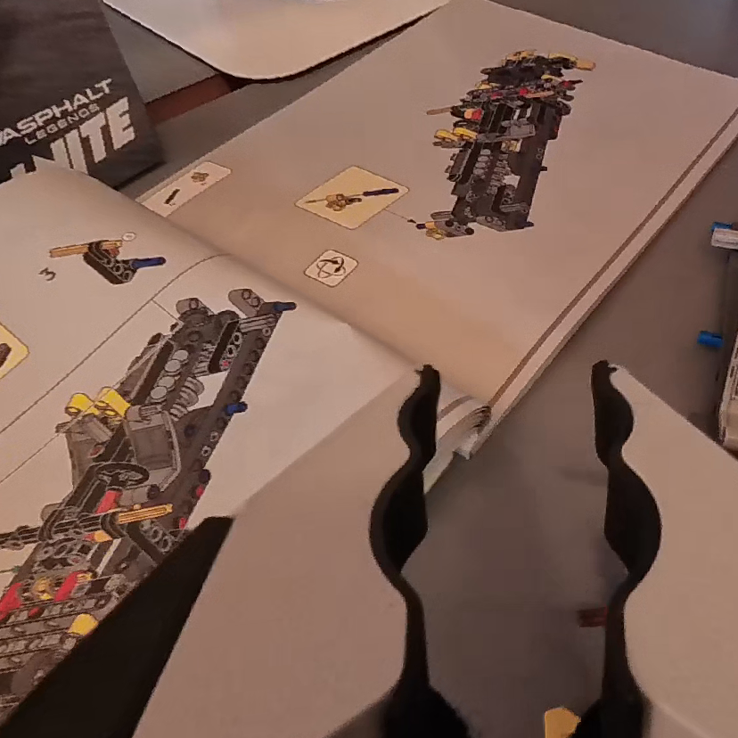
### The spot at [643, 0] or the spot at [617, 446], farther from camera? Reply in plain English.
Out of the spot at [643, 0] and the spot at [617, 446], the one further from the camera is the spot at [643, 0].

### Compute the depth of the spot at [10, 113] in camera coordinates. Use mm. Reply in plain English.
The range from the camera to the spot at [10, 113] is 309 mm.

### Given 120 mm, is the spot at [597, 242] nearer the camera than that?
no

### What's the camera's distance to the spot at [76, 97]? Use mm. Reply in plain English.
The distance between the lens and the spot at [76, 97] is 322 mm.

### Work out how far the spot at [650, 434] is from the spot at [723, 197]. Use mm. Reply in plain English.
As the crow flies, the spot at [650, 434] to the spot at [723, 197] is 244 mm.

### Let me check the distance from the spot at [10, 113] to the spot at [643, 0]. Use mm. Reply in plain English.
The direct distance between the spot at [10, 113] and the spot at [643, 0] works out to 344 mm.

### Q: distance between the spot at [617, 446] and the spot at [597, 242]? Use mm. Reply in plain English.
Going straight from the spot at [617, 446] to the spot at [597, 242] covers 186 mm.

